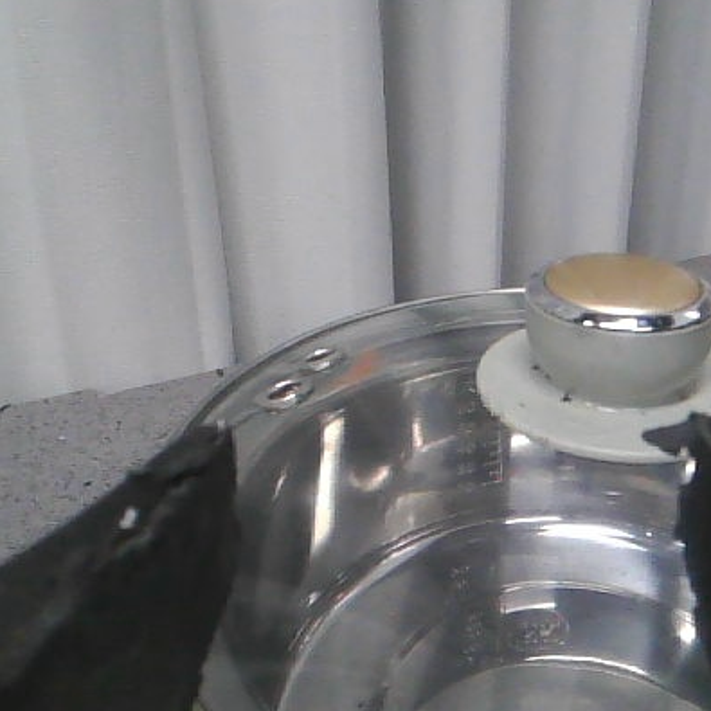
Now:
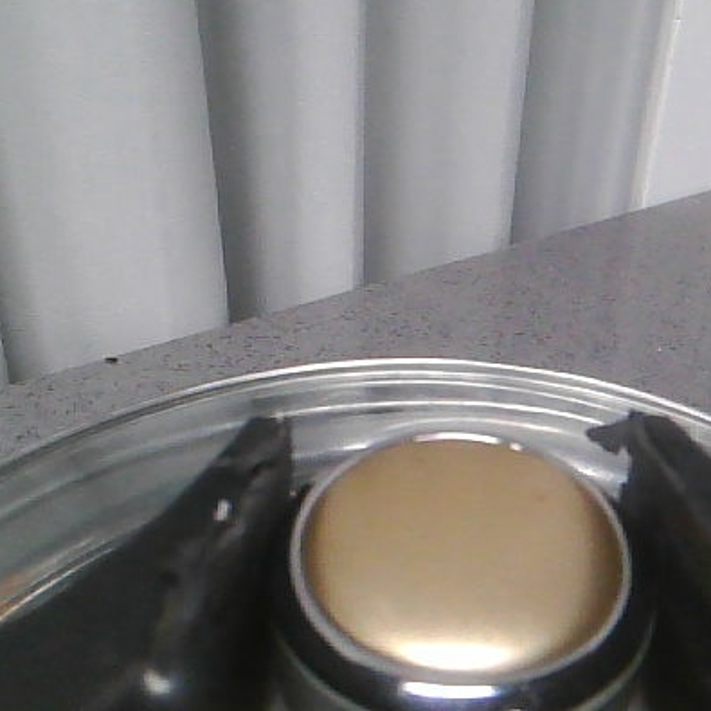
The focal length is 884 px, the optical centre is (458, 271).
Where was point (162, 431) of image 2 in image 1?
[415, 326]
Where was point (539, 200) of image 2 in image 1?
[652, 237]
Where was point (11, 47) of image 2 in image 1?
[257, 105]
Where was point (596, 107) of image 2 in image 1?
[703, 155]
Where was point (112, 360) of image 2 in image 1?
hidden
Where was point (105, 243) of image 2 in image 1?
[310, 256]
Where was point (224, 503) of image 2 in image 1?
on the gripper
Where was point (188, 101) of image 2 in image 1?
[378, 145]
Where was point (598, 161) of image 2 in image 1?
[705, 203]
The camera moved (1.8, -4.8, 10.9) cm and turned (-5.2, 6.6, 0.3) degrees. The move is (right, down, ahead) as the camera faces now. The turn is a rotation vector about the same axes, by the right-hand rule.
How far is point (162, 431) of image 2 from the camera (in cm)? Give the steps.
In image 1: (415, 326)
Lens distortion: small
With the camera's turn undone = (415, 326) rotated by (5.2, -6.6, -0.3) degrees = (312, 246)
Disparity in y = 246 − 431 = -185 px
Pixels from centre = 246 − 271 = -25 px
Depth = (focal length × move down − pixels from centre × move ahead) / disparity = (884 × (-4.8) − (-25) × 10.9) / (-185) = (-4243.2 − (-272.5)) / (-185) = -3970.7 / (-185) = 21.5 cm
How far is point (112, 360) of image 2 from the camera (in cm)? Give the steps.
In image 1: hidden, so can't triangulate
Estimated depth ≈ 47.3 cm
